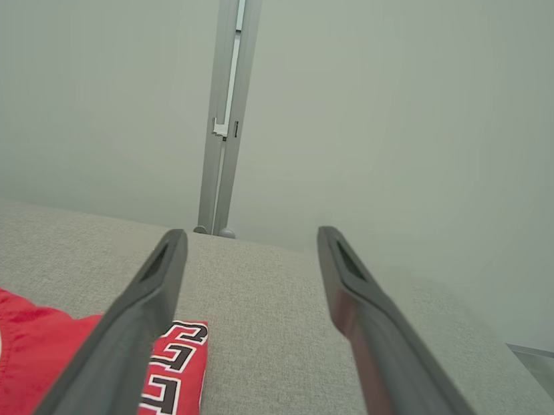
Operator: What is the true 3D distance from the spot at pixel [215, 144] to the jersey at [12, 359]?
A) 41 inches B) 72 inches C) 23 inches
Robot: C) 23 inches
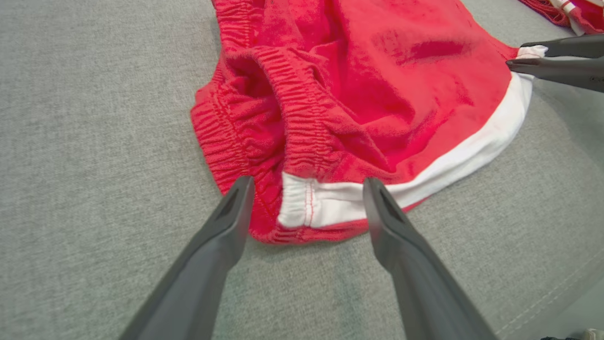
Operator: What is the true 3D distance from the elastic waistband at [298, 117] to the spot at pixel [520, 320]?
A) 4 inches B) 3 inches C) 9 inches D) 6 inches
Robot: D) 6 inches
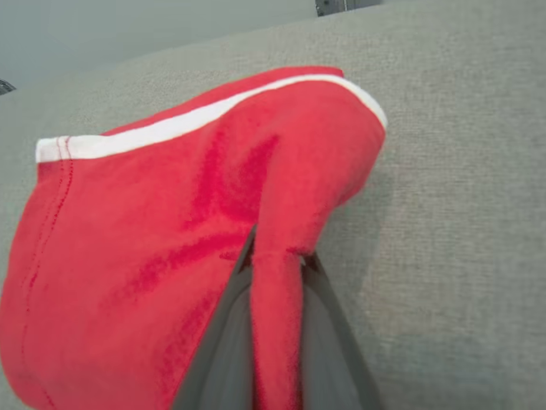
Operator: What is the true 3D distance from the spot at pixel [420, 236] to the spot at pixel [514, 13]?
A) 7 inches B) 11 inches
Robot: A) 7 inches
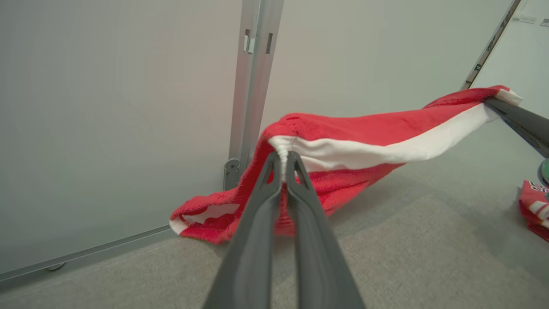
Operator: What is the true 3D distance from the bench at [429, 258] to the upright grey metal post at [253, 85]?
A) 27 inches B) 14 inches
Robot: B) 14 inches
